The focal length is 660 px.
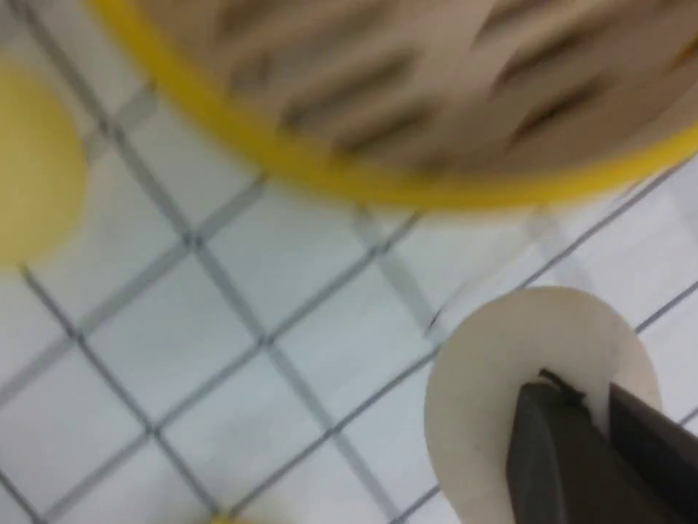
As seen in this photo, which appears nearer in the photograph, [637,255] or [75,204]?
[75,204]

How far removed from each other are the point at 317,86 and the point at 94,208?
8.0 cm

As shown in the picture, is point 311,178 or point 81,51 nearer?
point 311,178

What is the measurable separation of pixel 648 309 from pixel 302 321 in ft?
0.409

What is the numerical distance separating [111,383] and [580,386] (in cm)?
16.0

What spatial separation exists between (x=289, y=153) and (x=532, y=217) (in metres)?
0.111

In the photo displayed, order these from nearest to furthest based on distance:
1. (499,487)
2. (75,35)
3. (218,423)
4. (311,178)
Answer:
(499,487) < (311,178) < (75,35) < (218,423)

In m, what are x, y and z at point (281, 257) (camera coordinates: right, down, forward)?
(-0.022, -0.001, 0.216)

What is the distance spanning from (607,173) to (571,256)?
0.251ft

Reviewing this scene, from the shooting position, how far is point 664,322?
244 mm

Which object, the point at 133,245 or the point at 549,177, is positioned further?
the point at 133,245

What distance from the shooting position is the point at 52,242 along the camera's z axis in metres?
0.203

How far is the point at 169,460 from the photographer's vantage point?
221mm

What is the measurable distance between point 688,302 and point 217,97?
188 mm

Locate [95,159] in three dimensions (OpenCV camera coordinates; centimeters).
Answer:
(-7.9, -3.2, 20.1)

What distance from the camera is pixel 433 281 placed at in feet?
0.741

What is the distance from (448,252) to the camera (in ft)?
0.739

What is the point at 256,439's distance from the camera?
0.737ft

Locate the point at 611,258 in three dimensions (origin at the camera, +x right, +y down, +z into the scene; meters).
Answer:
(0.092, -0.001, 0.237)

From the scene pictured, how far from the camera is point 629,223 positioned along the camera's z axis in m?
0.236

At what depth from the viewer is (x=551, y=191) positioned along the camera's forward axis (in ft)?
0.525

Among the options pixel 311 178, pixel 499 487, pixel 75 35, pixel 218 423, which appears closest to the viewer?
pixel 499 487

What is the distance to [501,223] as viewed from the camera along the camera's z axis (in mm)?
227
